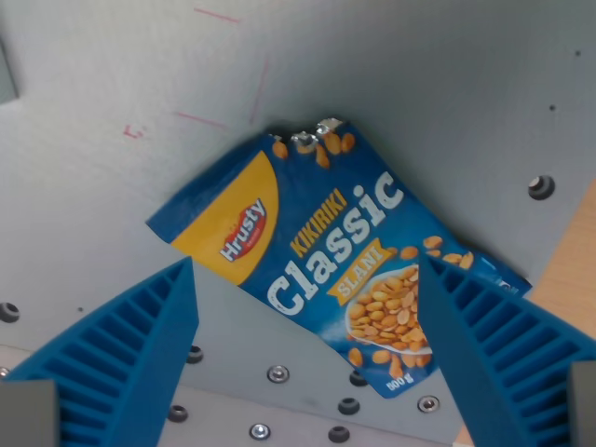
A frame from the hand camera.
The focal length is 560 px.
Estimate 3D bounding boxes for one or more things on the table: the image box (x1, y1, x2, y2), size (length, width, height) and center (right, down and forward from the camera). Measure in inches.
blue peanut bag: [147, 119, 530, 398], [8.7, 5.1, 1.8], [1.3, 0.8, 15.1] in

